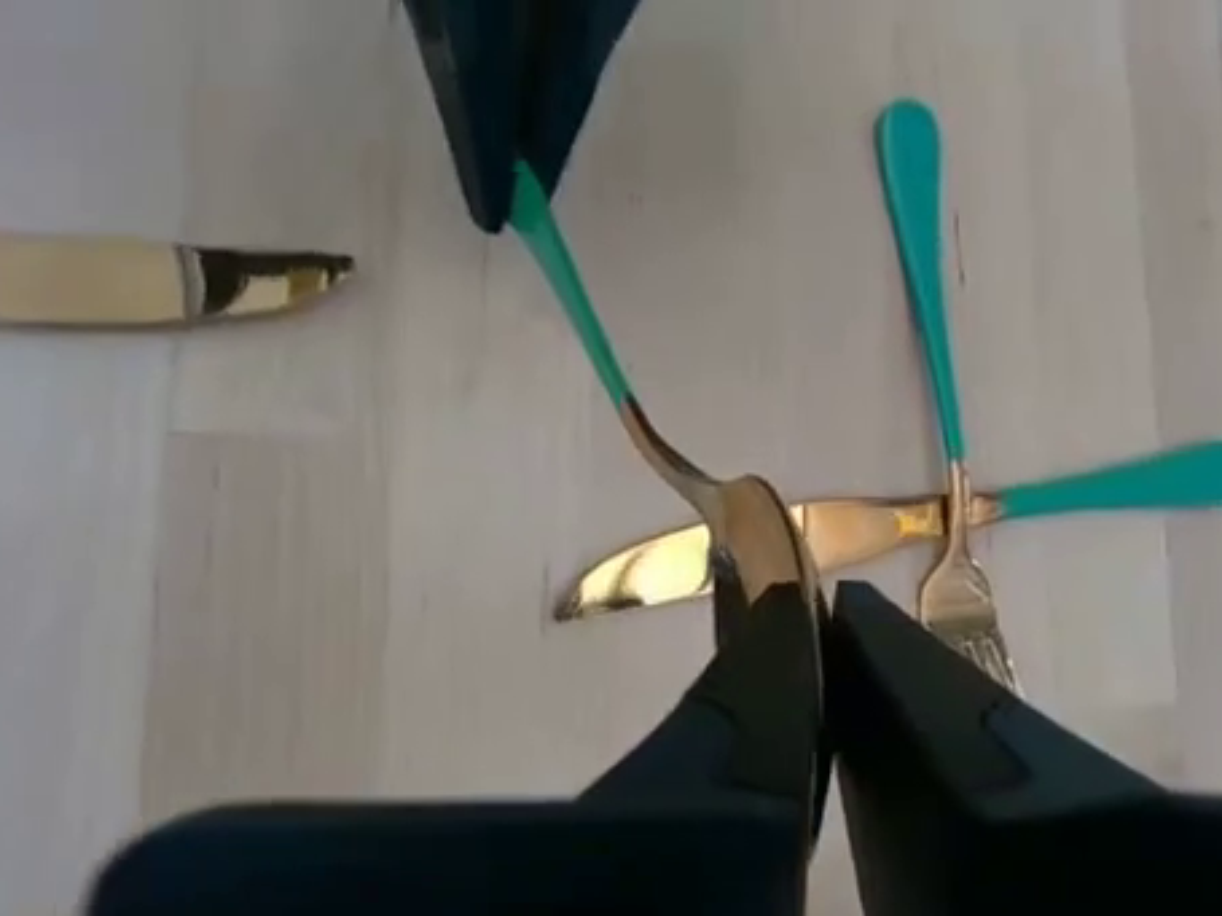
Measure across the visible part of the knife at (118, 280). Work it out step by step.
Real size ≈ 1.9 cm
Edge pixels: (116, 326), (120, 240)
Size in the image = √((120 - 116)² + (326 - 240)²) = 86 px
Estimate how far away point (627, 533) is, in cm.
21.7
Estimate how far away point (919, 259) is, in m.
0.26
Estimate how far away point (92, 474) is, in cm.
17.9
